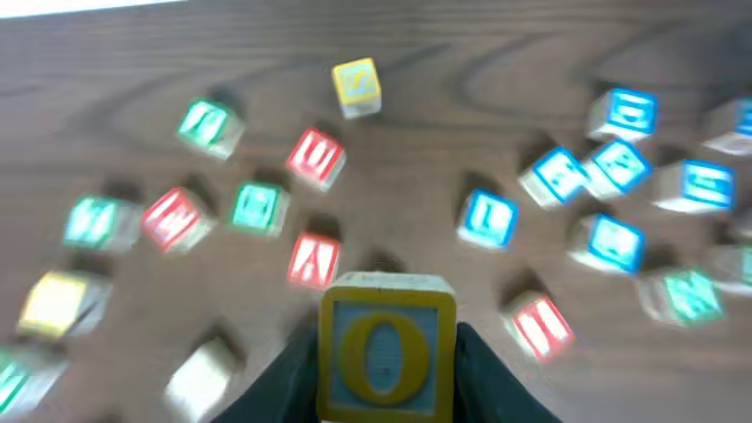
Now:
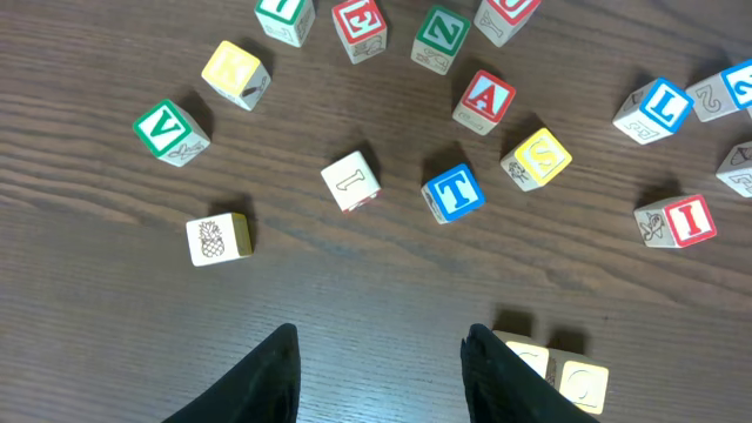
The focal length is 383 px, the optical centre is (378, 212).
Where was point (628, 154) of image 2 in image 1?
[478, 259]
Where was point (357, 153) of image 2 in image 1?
[198, 351]
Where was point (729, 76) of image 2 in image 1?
[540, 170]
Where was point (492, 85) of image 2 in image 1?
[315, 245]
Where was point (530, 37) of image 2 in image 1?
[356, 169]
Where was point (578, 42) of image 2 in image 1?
[404, 161]
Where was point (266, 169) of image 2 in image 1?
[128, 375]
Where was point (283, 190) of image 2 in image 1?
[149, 391]
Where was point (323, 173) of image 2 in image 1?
[170, 381]
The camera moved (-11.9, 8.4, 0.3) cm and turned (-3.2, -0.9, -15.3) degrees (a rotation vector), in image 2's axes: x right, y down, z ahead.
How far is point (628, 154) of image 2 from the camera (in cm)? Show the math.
In image 1: (478, 259)
Lens distortion: small
Corrected for the turn = (478, 259) rotated by (3.2, 0.9, 15.3) degrees = (471, 263)
Parallax in x = 471 − 628 = -157 px
Pixels from centre = 471 − 378 = 93 px
Depth = (focal length × move right − pixels from centre × move ahead) / parallax = (383 × (-11.9) − 93 × 0.3) / (-157) = (-4557.7 − 27.9) / (-157) = -4585.6 / (-157) = 29.2 cm
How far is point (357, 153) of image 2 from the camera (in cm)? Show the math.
In image 1: (198, 351)
Lens distortion: small
Corrected for the turn = (198, 351) rotated by (3.2, 0.9, 15.3) degrees = (181, 277)
Parallax in x = 181 − 357 = -176 px
Pixels from centre = 181 − 378 = -197 px
Depth = (focal length × move right − pixels from centre × move ahead) / parallax = (383 × (-11.9) − (-197) × 0.3) / (-176) = (-4557.7 − (-59.1)) / (-176) = -4498.6 / (-176) = 25.6 cm
